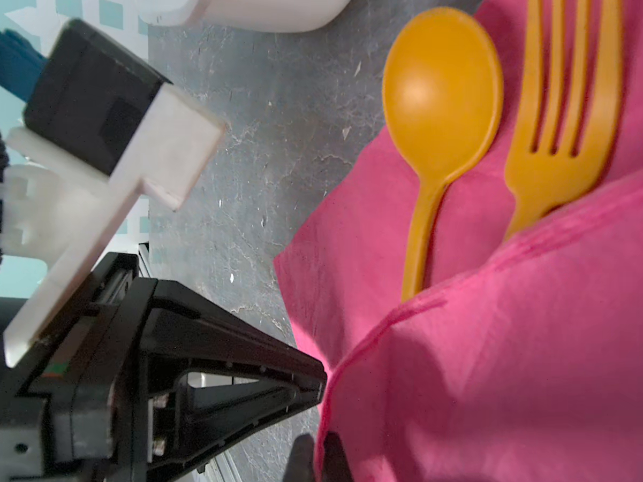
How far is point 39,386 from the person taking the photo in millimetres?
90

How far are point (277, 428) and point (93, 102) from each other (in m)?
0.209

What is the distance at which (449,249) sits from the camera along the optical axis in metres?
0.118

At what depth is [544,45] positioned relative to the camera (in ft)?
0.302

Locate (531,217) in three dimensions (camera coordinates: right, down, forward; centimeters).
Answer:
(5.5, -0.6, 9.5)

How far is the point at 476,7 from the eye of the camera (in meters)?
0.111

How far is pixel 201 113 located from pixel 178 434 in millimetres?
112

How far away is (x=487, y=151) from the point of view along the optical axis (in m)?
0.105

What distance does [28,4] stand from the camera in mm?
475

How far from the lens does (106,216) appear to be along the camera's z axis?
10.4cm

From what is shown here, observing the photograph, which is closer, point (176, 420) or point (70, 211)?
point (70, 211)

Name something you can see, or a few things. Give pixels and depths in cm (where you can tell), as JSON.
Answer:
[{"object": "orange spoon", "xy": [441, 87], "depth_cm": 10.5}, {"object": "napkin", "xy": [565, 364]}]

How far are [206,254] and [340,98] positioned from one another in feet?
0.728

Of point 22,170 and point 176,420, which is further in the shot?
point 176,420

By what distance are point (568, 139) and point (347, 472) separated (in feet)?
0.293

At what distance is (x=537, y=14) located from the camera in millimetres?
91

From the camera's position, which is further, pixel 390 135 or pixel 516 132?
pixel 390 135

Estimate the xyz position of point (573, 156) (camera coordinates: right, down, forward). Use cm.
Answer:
(6.2, -1.9, 8.9)
